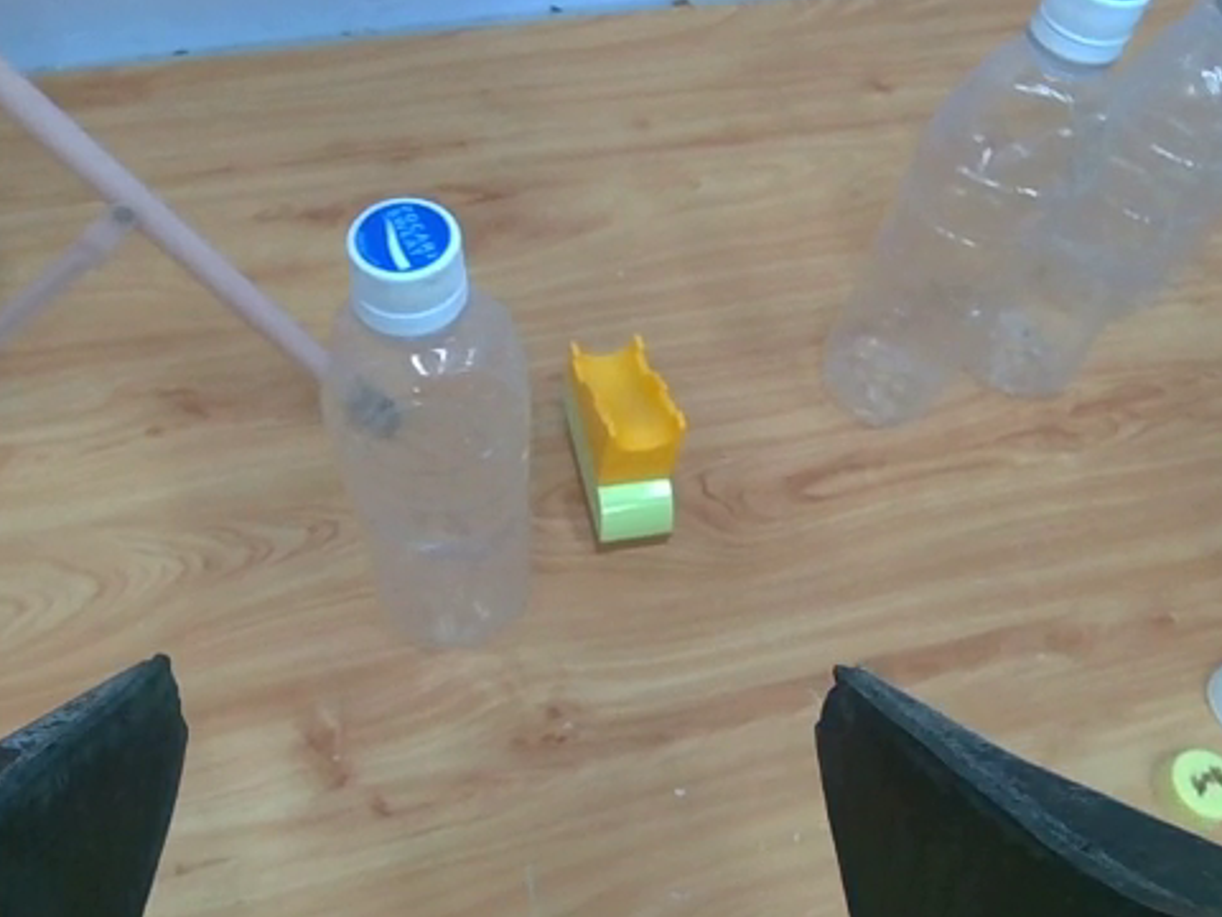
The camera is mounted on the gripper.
**Can I get the width of the white cap at (406, 233) (centimeters)?**
2.8 centimeters

**Please estimate the real-world length of the small orange-and-green block at (622, 416), taking its longest visible dimension. Give it in centimeters.**
8.5 centimeters

**hey which is further back, the white cap at (406, 233) or the yellow cap at (1200, 773)**
the yellow cap

**Quick check: width of the small orange-and-green block at (622, 416) (centimeters)?**
4.8 centimeters

